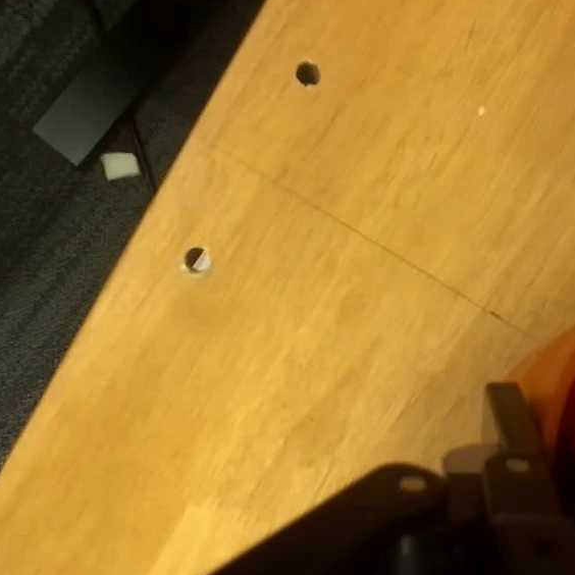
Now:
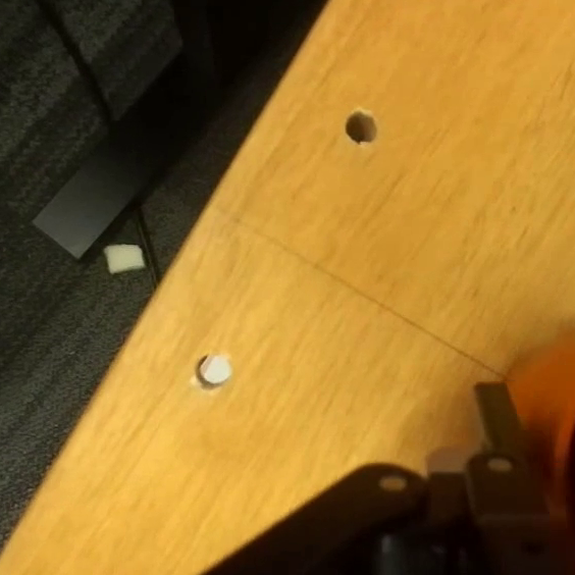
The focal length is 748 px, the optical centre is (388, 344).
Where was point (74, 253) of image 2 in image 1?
[73, 160]
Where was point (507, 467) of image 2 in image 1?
on the gripper
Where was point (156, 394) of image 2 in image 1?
[155, 276]
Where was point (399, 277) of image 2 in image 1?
[337, 191]
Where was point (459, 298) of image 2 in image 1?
[383, 207]
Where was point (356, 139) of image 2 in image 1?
[304, 82]
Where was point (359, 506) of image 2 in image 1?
on the gripper
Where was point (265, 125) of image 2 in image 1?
[234, 71]
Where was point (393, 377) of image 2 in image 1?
[332, 267]
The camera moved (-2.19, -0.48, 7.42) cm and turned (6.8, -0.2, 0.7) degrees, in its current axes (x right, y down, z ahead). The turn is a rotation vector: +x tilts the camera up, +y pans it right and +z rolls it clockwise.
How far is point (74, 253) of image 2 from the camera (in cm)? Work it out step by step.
Match in image 1: (73, 160)
Lens distortion: small
With the camera's turn undone = (73, 160) rotated by (-6.8, 0.2, -0.7) degrees = (81, 256)
Parallax in x = 81 - 74 = 7 px, too small to triangulate
Estimated depth ~ 86.1 cm
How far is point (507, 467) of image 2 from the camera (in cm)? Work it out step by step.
Match in image 1: it moves with the camera, so can't triangulate
Estimated depth ~ 12.6 cm
